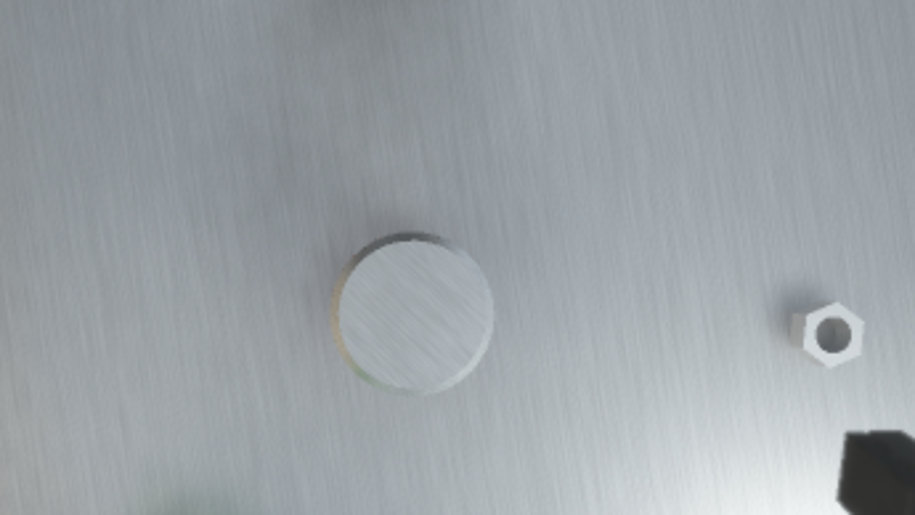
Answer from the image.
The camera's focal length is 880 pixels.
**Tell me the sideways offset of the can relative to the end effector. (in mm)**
right: 7

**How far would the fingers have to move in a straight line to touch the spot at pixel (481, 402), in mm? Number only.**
402

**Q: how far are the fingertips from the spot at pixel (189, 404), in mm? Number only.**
411

